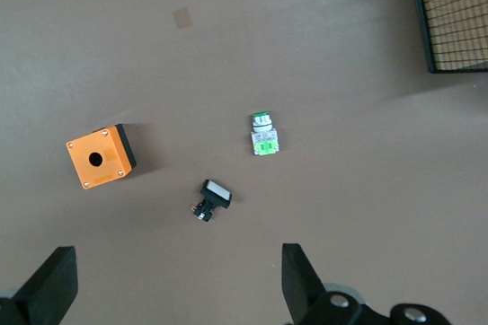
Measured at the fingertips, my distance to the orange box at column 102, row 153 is 37.4 centimeters.
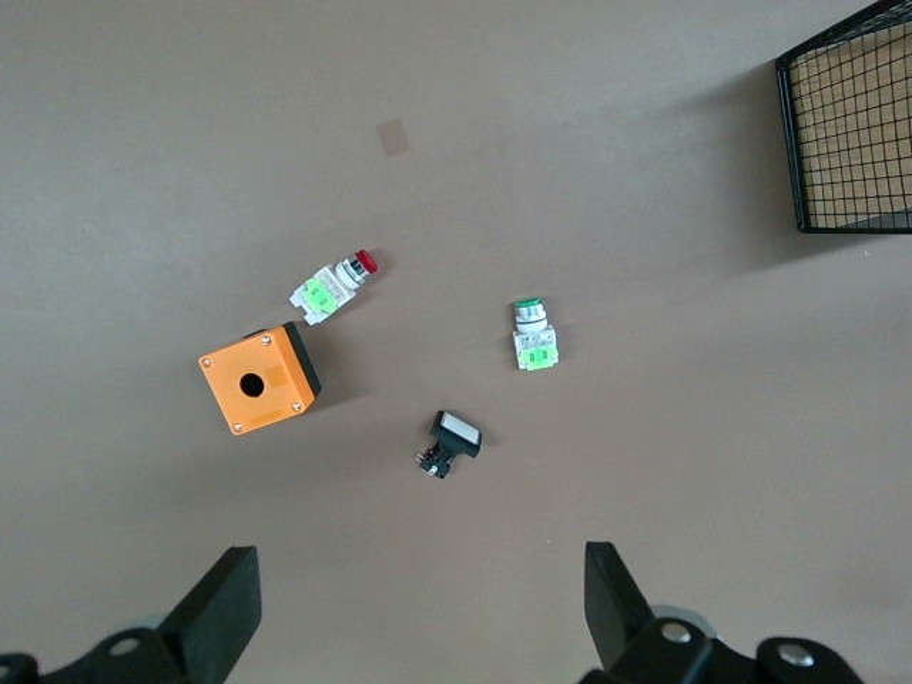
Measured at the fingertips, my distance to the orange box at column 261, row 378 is 36.0 centimeters.
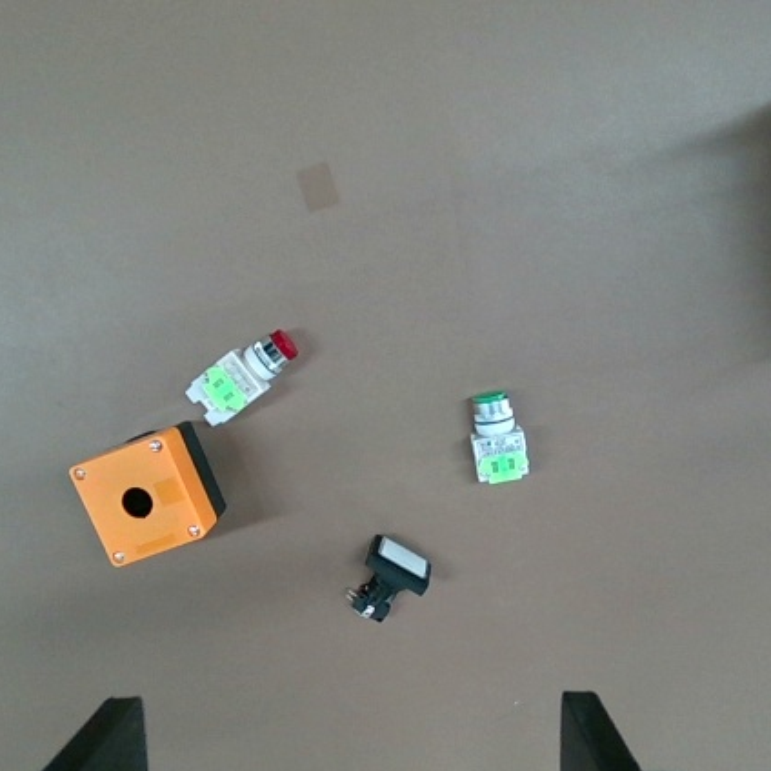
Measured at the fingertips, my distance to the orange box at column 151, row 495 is 35.1 centimeters.
